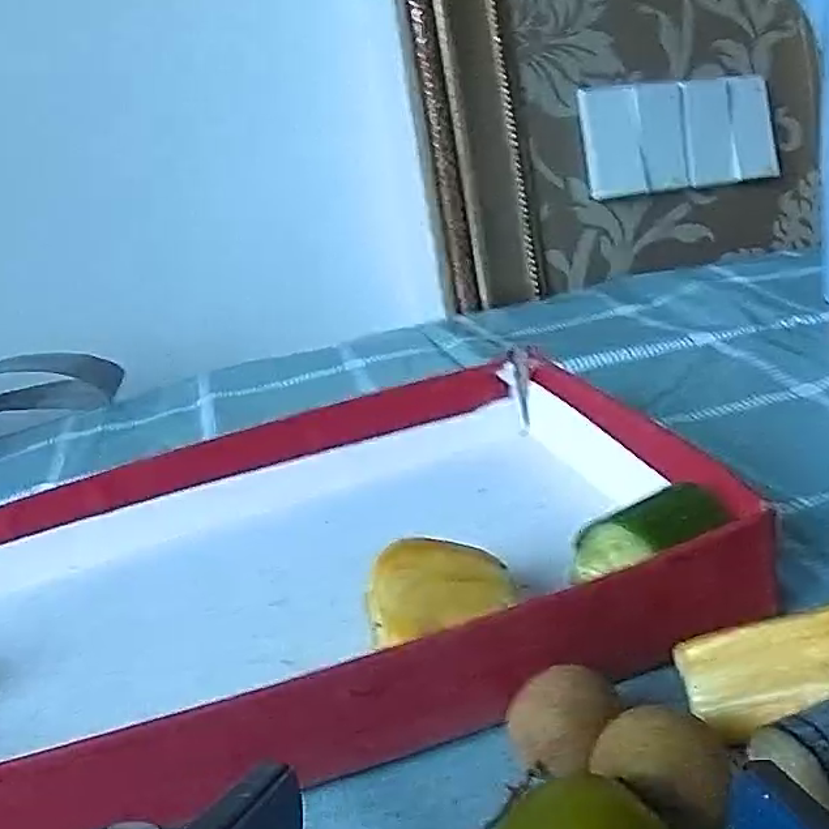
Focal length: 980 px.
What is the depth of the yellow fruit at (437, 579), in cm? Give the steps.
Real size: about 3.9 cm
Edges: (367, 603), (497, 559)
Apparent size = sqrt((497 - 367)^2 + (603 - 559)^2) = 137 px
Depth = focal length * real size / apparent size = 980 * 3.9 / 137 = 27.9 cm
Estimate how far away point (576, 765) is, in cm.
21.0
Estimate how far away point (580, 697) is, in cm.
21.6
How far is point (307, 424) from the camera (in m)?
0.392
